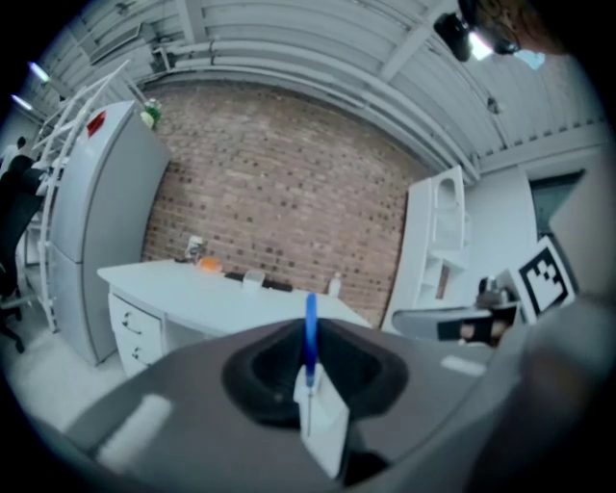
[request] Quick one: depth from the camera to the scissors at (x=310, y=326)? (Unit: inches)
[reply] About 3.9 inches.
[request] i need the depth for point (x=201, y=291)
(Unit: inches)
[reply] Somewhere near 21.1 inches.
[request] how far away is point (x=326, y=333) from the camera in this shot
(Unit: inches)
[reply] 3.6 inches or so.
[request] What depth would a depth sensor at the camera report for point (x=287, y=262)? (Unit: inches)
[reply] Roughly 39.7 inches from the viewpoint.
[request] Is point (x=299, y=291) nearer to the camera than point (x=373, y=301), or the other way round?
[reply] Point (x=299, y=291), it seems.
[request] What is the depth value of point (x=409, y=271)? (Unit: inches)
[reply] That's 41.8 inches.
